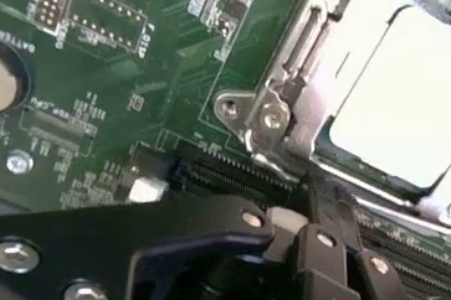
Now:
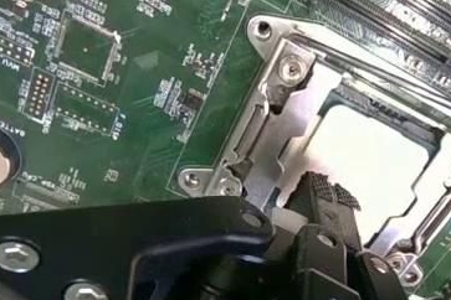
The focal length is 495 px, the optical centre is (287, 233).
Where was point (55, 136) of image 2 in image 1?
[70, 53]
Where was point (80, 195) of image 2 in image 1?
[98, 127]
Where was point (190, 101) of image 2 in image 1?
[232, 7]
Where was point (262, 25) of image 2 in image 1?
out of view
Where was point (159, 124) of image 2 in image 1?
[194, 37]
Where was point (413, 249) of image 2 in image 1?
out of view
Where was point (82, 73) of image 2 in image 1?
out of view
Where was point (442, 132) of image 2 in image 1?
out of view
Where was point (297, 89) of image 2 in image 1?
out of view
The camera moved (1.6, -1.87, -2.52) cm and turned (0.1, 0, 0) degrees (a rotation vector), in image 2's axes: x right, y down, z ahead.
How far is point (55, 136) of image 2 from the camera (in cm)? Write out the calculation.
Match in image 1: (70, 53)
Lens distortion: small
With the camera's turn undone = (70, 53) rotated by (-0.1, 0, 0) degrees = (70, 54)
Shift in y = 54 − 136 = -82 px
Pixels from centre = 54 − 233 = -179 px
Depth = (focal length × move down − pixels from centre × move ahead) / shift = (495 × (-1.87) − (-179) × (-2.52)) / (-82) = (-925.65 − 451.08) / (-82) = -1376.73 / (-82) = 16.8 cm
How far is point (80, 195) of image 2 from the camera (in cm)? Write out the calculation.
Match in image 1: (98, 127)
Lens distortion: small
With the camera's turn undone = (98, 127) rotated by (-0.1, 0, 0) degrees = (98, 128)
Shift in y = 128 − 195 = -67 px
Pixels from centre = 128 − 233 = -105 px
Depth = (focal length × move down − pixels from centre × move ahead) / shift = (495 × (-1.87) − (-105) × (-2.52)) / (-67) = (-925.65 − 264.6) / (-67) = -1190.25 / (-67) = 17.8 cm
